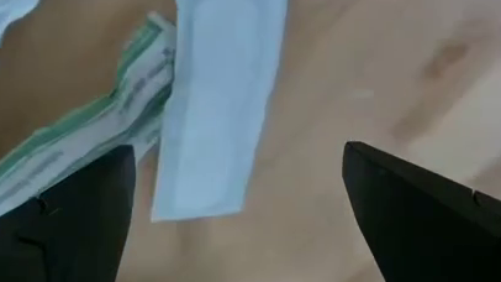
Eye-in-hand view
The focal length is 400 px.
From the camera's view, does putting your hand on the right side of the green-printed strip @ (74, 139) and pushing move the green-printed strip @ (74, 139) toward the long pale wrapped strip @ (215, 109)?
no

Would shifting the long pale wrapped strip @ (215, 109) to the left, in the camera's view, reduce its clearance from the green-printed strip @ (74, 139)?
yes

